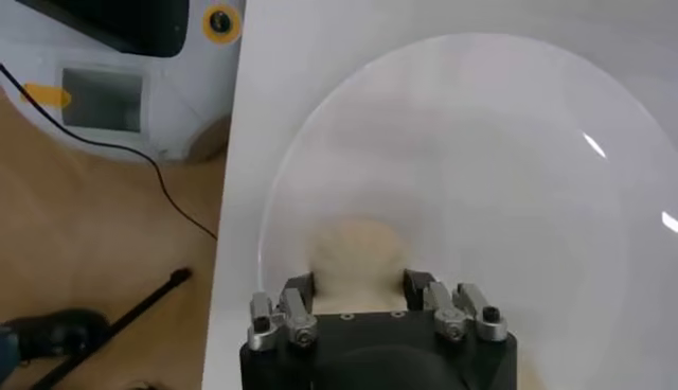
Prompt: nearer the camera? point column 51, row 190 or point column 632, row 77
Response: point column 632, row 77

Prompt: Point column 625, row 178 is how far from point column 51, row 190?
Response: 121.6 cm

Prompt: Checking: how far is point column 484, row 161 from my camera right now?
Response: 26.2 cm

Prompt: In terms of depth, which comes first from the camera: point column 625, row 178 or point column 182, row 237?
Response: point column 625, row 178

